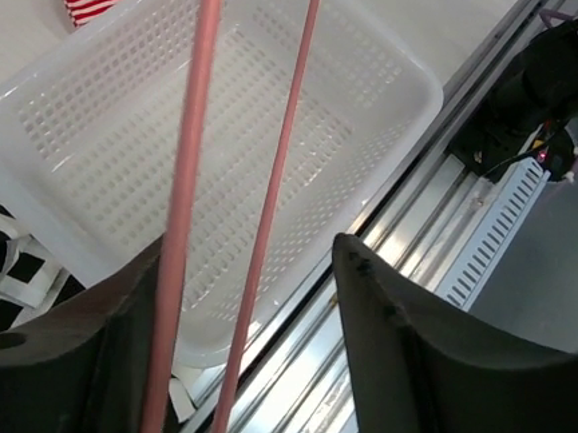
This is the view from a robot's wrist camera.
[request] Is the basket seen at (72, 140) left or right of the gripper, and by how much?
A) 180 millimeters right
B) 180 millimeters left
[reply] B) 180 millimeters left
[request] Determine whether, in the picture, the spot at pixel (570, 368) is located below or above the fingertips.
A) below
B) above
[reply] A) below
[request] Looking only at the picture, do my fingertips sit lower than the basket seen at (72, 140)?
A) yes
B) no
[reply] A) yes
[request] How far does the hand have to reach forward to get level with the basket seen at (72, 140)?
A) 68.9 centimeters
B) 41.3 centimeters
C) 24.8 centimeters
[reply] C) 24.8 centimeters
